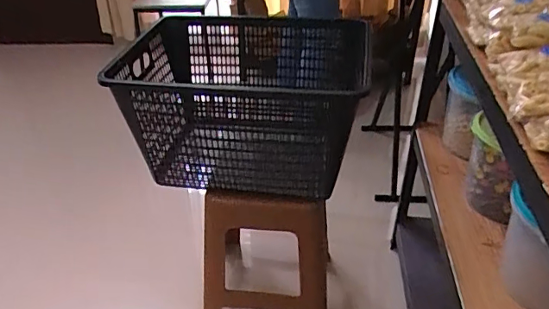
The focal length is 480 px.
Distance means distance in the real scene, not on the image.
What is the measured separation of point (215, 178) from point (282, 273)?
574mm

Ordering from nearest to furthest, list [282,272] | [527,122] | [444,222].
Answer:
[527,122]
[444,222]
[282,272]

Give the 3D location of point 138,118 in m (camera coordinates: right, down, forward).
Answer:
(-0.318, -0.084, 1.113)

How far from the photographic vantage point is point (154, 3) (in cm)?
248.0

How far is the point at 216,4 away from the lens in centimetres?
261.7

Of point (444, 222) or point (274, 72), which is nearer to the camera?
point (444, 222)

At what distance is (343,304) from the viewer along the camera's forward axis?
4.880ft

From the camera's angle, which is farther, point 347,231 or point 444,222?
point 347,231

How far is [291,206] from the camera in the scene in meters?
1.148

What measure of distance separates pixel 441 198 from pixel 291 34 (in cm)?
55.5

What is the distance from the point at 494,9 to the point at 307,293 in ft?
2.767

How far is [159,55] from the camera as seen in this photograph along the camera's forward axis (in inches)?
50.72

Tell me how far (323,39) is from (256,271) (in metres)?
0.794

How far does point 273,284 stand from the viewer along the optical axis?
5.120ft

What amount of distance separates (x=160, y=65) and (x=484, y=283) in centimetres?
94.3

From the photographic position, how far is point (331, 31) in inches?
48.82

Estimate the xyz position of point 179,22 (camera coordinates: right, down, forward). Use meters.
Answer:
(-0.237, -0.328, 1.192)

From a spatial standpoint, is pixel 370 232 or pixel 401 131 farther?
pixel 401 131

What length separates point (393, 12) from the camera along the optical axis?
8.615ft

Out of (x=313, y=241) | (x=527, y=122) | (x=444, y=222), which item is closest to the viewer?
(x=527, y=122)

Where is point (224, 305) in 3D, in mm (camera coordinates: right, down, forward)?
(-140, 427, 1342)

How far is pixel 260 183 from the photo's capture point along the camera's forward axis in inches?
44.09

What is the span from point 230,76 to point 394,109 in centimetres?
93.5
